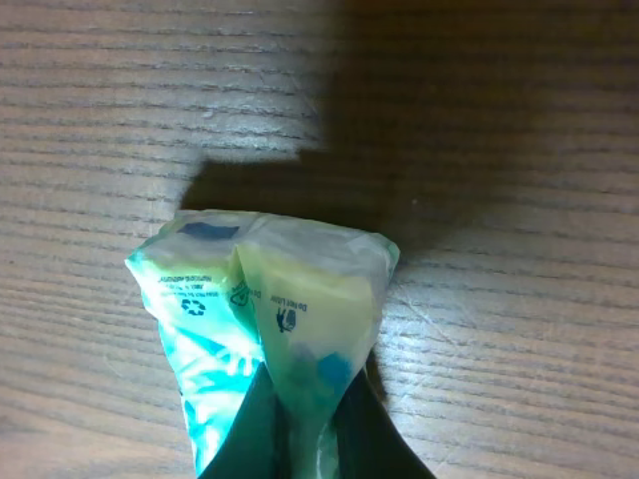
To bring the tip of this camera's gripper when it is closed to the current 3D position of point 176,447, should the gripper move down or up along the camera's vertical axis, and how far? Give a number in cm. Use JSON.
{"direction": "down", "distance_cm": 3.5}

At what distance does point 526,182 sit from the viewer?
0.278ft

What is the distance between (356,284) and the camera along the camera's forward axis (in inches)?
3.15

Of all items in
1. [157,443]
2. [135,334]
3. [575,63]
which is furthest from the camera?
[157,443]

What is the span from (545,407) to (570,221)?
2.05 inches

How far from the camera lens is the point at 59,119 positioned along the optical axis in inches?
3.59

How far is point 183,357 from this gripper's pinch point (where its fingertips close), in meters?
0.027

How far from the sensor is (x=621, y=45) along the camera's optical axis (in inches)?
2.83

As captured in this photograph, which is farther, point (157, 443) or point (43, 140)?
point (157, 443)

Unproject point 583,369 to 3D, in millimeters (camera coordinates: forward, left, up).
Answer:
(103, -62, -30)

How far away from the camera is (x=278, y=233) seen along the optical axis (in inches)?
3.44

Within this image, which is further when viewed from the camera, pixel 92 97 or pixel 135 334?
pixel 135 334

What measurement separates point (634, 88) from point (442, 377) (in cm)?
7.4

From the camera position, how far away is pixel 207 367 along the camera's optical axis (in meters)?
0.097

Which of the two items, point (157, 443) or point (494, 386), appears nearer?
point (494, 386)

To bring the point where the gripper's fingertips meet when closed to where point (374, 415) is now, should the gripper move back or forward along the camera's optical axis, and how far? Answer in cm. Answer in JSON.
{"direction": "back", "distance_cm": 2.7}

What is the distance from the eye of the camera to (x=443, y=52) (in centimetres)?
7.6

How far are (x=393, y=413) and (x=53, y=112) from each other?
112 millimetres

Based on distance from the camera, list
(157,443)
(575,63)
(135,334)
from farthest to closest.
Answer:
(157,443)
(135,334)
(575,63)

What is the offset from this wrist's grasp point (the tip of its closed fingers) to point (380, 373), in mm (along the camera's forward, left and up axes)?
(18, -20, 0)

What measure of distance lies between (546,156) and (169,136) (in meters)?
0.074

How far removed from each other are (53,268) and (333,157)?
8.2 centimetres

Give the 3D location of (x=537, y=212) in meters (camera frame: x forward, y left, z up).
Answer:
(0.087, -0.043, 0.005)

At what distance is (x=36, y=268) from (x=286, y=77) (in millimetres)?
86

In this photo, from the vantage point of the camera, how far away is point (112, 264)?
0.356 ft

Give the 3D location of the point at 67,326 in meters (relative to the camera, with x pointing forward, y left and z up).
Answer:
(0.122, 0.074, -0.025)

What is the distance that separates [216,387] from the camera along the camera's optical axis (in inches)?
3.92
